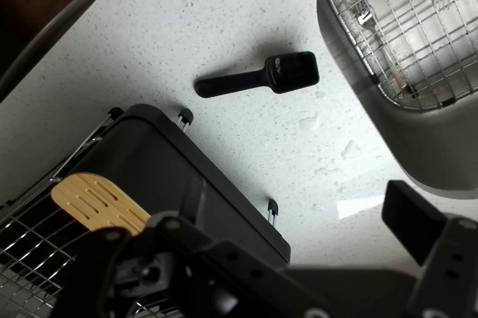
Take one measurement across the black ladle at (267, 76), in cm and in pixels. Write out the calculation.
Physical span: about 14.8 cm
Opposite edges: (195, 91), (317, 66)
Span in the image = sqrt((317 - 195)^2 + (91 - 66)^2) = 125 px
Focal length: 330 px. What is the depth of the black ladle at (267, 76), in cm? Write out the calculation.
Depth = focal length * physical span / span in the image = 330 * 14.8 / 125 = 39.1 cm
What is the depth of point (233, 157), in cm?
47.2
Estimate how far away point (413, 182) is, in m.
0.466
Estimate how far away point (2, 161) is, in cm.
51.2
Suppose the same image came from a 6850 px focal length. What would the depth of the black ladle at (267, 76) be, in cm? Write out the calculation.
Depth = focal length * physical span / span in the image = 6850 * 14.8 / 125 = 811.0 cm
